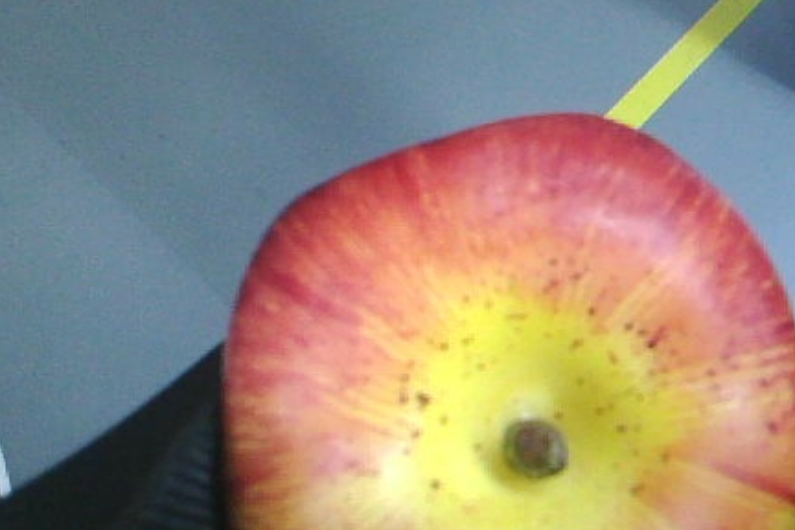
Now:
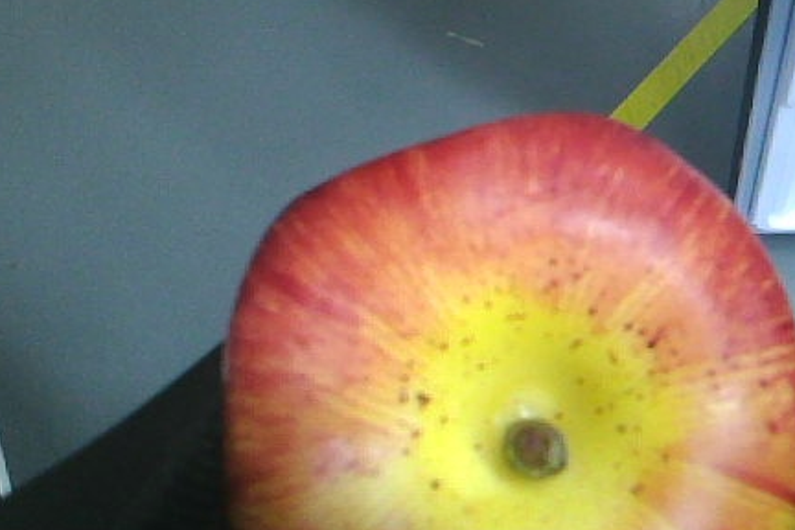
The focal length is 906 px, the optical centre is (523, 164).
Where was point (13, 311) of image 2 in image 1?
[173, 178]
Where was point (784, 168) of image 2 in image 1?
out of view
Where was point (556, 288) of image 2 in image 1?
moved
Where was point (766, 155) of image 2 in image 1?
out of view
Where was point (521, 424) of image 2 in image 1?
moved
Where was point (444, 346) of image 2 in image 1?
moved
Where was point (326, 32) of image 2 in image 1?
out of view
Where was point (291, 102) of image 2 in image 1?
out of view
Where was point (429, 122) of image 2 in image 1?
[549, 8]
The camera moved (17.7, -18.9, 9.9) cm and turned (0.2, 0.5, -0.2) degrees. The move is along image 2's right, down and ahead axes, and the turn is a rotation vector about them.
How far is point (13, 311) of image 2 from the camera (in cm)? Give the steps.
Match in image 1: (173, 178)
Lens distortion: small
Without the rotation = (173, 178) rotated by (-0.2, -0.5, 0.2) degrees = (164, 180)
Parallax in x = 164 - 13 = 151 px
Pixels from centre = 164 - 523 = -359 px
Depth = (focal length * move right - pixels from centre * move ahead) / parallax = (906 * 17.7 - (-359) * 9.9) / 151 = (16036.2 - (-3554.1)) / 151 = 19590.3 / 151 = 129.7 cm
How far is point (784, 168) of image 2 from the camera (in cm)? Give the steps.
Match in image 1: out of view, so can't triangulate
Estimated depth ~ 102.1 cm
